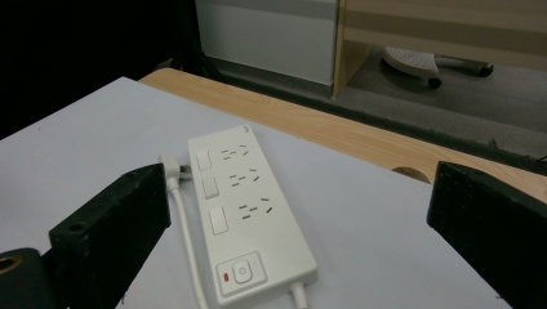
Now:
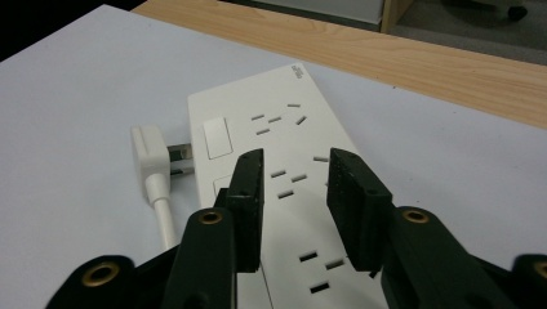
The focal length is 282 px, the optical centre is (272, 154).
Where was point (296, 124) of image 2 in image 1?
[243, 155]
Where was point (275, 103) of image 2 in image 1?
[233, 145]
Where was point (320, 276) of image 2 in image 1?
[246, 213]
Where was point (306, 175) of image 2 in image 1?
[245, 176]
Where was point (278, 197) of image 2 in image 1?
[231, 185]
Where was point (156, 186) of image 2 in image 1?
[173, 183]
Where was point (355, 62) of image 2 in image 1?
[284, 123]
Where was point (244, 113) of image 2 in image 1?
[218, 149]
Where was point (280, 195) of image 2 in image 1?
[233, 184]
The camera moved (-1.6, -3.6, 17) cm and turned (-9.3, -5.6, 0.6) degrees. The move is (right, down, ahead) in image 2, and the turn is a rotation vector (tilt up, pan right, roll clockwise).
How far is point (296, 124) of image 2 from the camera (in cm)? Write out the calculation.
In image 1: (243, 155)
Lens distortion: small
With the camera's turn undone = (243, 155) rotated by (9.3, 5.6, -0.6) degrees = (270, 109)
Disparity in x = 270 - 296 = -26 px
Pixels from centre = 270 - 272 = -2 px
Depth = (focal length * move right - pixels from centre * move ahead) / disparity = (282 * (-1.6) - (-2) * 17) / (-26) = (-451.2 - (-34)) / (-26) = -417.2 / (-26) = 16.0 cm
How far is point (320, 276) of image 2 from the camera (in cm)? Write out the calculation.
In image 1: (246, 213)
Lens distortion: small
With the camera's turn undone = (246, 213) rotated by (9.3, 5.6, -0.6) degrees = (274, 166)
Disparity in y = 166 - 276 = -110 px
Pixels from centre = 166 - 154 = 12 px
Depth = (focal length * move down - pixels from centre * move ahead) / disparity = (282 * (-3.6) - 12 * 17) / (-110) = (-1015.2 - 204) / (-110) = -1219.2 / (-110) = 11.1 cm
